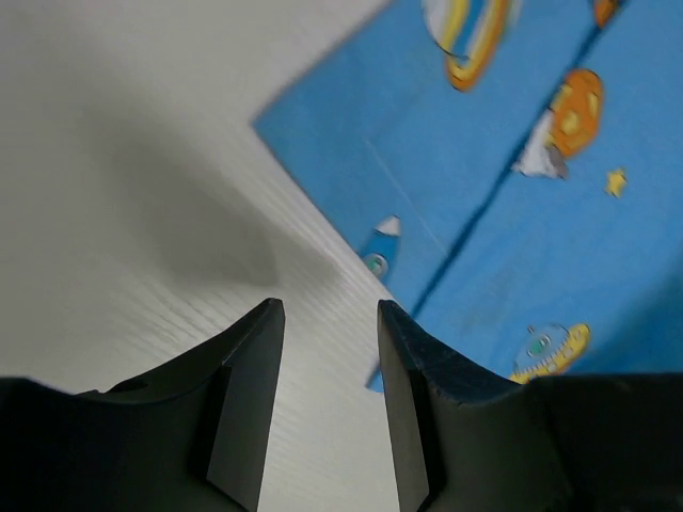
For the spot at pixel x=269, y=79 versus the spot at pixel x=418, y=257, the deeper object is the spot at pixel x=418, y=257.
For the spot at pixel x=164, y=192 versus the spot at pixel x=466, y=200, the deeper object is the spot at pixel x=466, y=200.
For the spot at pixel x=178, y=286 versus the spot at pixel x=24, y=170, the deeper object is the spot at pixel x=178, y=286.
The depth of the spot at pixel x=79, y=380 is 0.148 metres.
